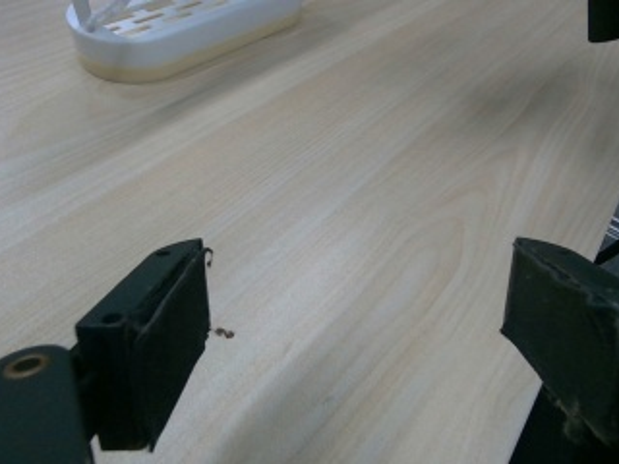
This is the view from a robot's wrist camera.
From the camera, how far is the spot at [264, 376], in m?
0.145
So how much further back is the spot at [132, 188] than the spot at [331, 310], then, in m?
0.029
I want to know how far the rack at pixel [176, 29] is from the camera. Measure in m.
0.238
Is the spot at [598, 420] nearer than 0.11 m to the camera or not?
yes
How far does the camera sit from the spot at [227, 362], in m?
0.146
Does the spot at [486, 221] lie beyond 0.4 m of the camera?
no
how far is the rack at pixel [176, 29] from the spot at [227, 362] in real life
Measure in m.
0.189
